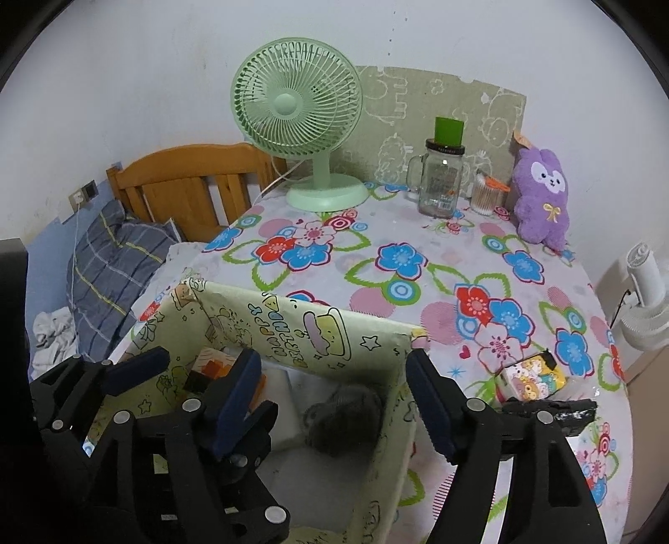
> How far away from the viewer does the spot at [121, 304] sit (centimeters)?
about 61.1 cm
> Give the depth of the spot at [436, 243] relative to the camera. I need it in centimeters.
about 38.5 cm
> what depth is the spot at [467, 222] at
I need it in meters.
about 0.432 m
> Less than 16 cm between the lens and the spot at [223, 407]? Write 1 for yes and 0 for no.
1
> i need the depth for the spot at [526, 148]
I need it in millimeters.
about 365 mm
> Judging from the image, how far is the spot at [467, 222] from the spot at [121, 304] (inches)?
about 37.8 in
